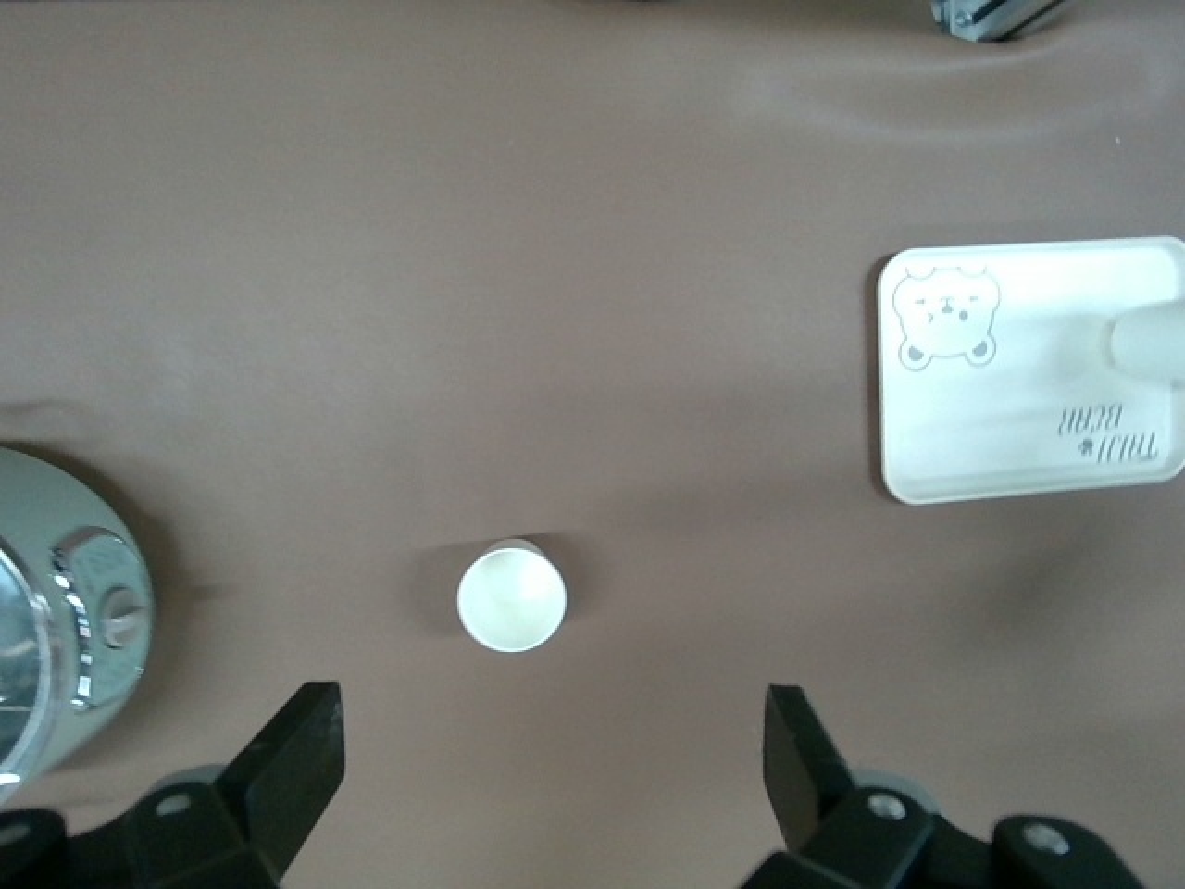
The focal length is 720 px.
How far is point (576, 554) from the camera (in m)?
0.608
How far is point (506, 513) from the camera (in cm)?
59.8
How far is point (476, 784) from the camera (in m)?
0.615
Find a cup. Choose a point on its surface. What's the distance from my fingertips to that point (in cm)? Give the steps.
Where the fingertips would meet: at (553, 724), depth ≈ 16.4 cm
Cup: at (511, 597), depth ≈ 53.9 cm
Ahead = object depth − fingertip depth = 53.9 − 16.4 = 37.5 cm
Right of the fingertips ≈ -5.5 cm
Down from the fingertips ≈ 4.6 cm
Straight-line distance = √(ahead² + right² + down²) = √(37.5² + (-5.5)² + 4.6²) = 38.2 cm
